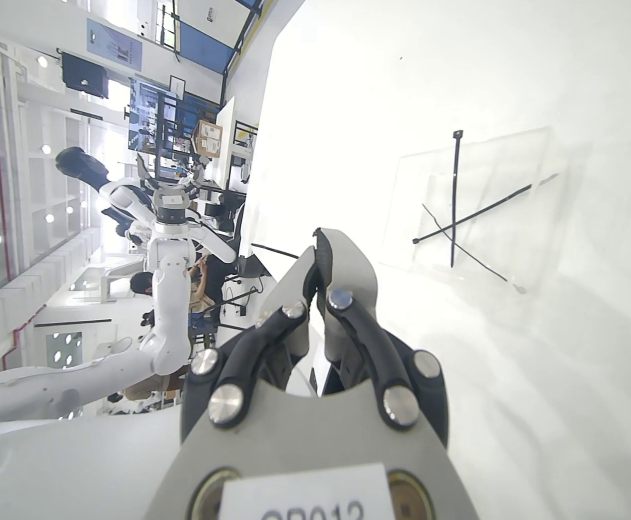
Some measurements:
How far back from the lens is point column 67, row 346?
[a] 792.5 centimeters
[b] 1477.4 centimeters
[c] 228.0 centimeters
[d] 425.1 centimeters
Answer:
d
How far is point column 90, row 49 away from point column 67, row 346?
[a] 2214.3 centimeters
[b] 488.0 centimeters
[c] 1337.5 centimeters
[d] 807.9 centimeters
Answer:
b
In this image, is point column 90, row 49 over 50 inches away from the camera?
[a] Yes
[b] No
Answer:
a
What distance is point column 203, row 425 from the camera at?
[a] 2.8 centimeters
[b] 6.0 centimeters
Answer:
b
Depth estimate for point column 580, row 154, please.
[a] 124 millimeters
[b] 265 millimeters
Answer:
a
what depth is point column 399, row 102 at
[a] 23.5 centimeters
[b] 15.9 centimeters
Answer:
a
